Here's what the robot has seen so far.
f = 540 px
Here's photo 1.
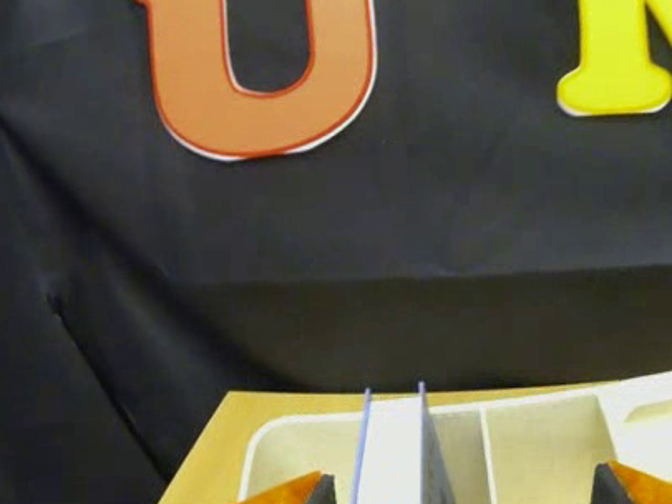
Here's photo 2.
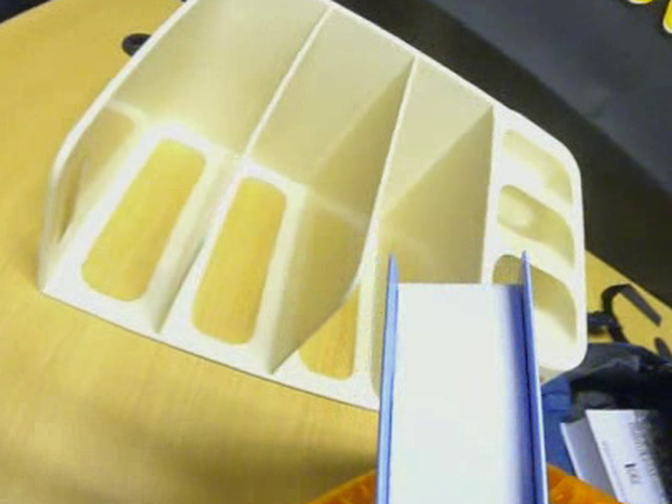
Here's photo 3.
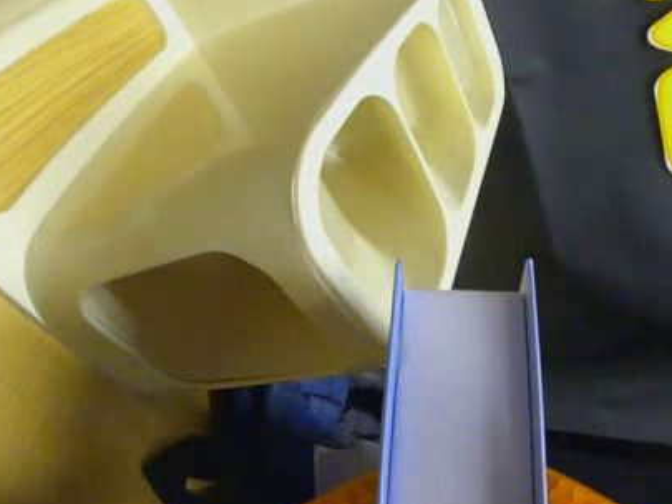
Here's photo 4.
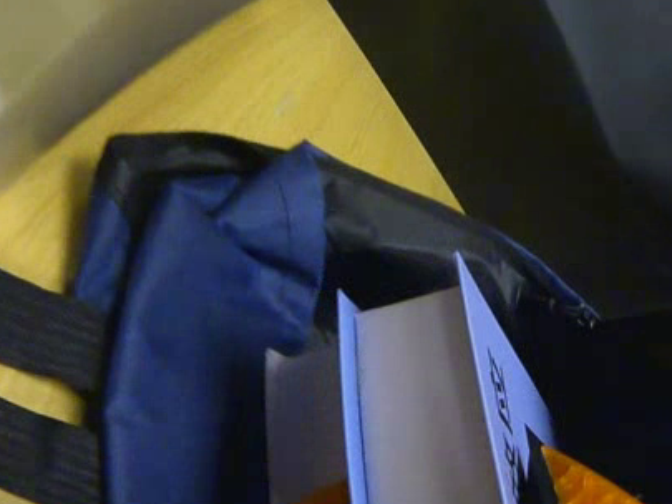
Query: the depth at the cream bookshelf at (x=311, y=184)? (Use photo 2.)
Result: About 18.3 inches.
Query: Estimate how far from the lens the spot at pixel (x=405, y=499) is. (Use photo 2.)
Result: Looks like 3.9 inches.
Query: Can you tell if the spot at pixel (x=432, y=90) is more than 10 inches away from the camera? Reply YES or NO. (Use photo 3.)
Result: NO
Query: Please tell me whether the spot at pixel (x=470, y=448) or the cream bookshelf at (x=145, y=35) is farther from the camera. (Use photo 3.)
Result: Farther: the cream bookshelf at (x=145, y=35)
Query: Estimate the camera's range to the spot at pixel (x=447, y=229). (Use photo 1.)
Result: Depth: 19.8 inches.
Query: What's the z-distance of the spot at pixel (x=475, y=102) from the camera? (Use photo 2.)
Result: Estimated at 15.4 inches.
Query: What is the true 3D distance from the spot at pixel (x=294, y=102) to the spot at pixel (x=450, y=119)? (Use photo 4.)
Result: Best guess: 7.8 inches.
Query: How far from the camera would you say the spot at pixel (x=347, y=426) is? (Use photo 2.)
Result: The camera is 13.5 inches from the spot at pixel (x=347, y=426).
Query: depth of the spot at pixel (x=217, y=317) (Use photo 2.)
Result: Estimated at 13.9 inches.
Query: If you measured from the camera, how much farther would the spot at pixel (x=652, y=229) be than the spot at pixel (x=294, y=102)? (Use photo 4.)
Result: Depth difference is 5.3 inches.
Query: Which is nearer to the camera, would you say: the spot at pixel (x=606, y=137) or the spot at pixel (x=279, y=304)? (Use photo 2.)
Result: Should be the spot at pixel (x=279, y=304).
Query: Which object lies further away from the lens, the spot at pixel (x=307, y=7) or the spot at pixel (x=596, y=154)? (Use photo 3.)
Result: The spot at pixel (x=596, y=154), I'd say.
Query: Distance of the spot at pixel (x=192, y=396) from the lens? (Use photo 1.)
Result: Close to 28.8 inches.
